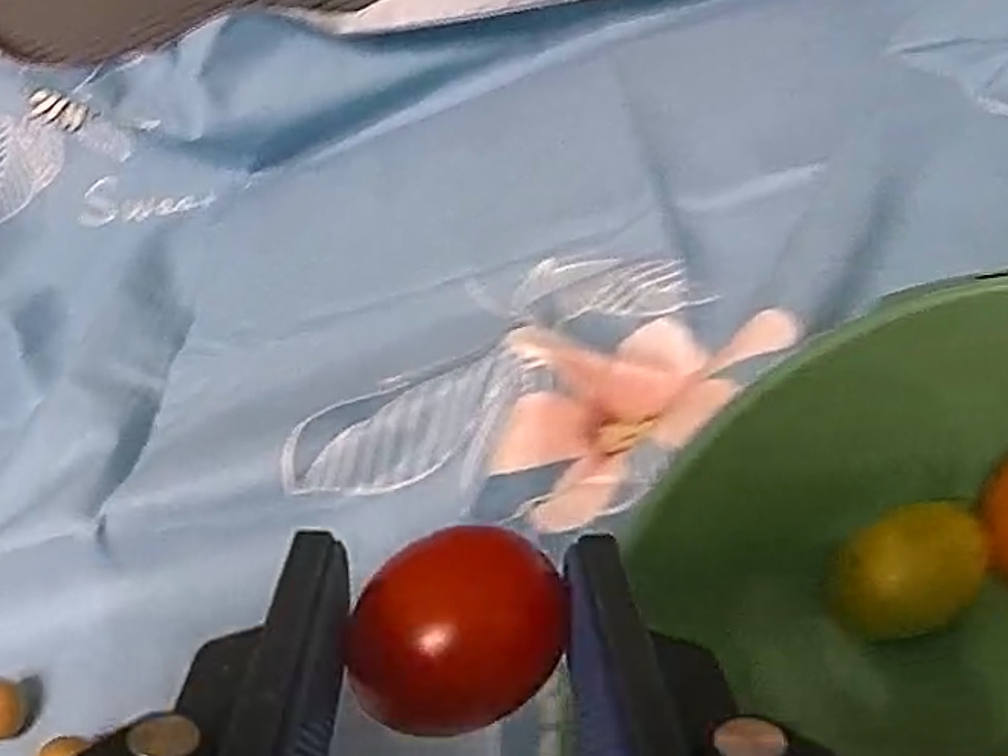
Prompt: After a pan to centre the yellow-green fruit at (911, 570) that stops halfway, on which side of centre does the yellow-green fruit at (911, 570) remain, left or right?
Response: right

Prompt: Where should a robot be, right or left of the blue flowered cloth at (307, 306), to pull it away from the side edge of the picture it's nearest?
Response: right

